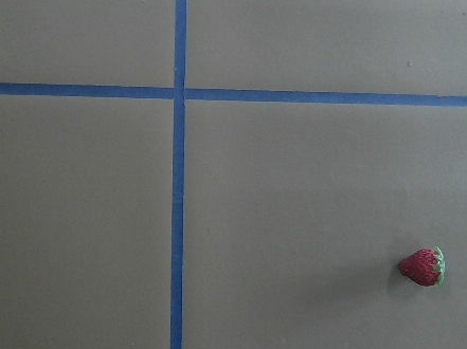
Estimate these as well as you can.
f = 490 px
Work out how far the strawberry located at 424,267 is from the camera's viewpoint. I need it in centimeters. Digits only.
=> 41.1
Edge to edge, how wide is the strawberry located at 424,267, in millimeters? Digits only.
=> 36
